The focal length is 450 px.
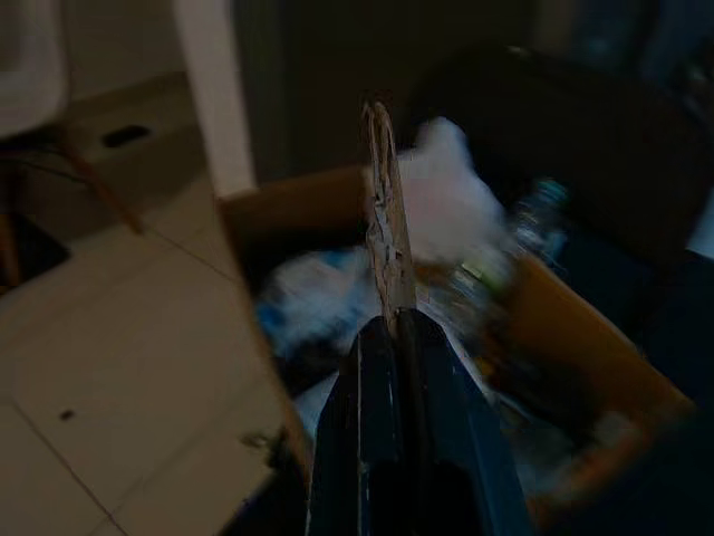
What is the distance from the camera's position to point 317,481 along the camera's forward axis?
6.6 centimetres

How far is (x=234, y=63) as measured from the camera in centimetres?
84.7

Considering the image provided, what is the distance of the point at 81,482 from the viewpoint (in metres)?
1.035

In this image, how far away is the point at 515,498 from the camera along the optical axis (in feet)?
0.206

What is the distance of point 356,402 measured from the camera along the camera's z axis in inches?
2.92

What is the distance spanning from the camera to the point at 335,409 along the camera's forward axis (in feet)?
0.250

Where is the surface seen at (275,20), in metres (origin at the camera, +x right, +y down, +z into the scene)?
(-0.153, -0.449, 0.845)

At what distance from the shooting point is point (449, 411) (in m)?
0.071

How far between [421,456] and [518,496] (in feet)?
0.047

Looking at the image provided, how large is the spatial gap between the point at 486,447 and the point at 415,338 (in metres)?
0.024

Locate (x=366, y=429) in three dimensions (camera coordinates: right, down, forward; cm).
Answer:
(0.1, 2.6, 6.9)

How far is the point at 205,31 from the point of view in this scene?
0.850 meters

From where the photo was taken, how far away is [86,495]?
100.3cm

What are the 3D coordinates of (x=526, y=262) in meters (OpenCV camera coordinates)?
(0.163, 0.001, 0.437)

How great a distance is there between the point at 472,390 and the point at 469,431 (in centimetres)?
1.1
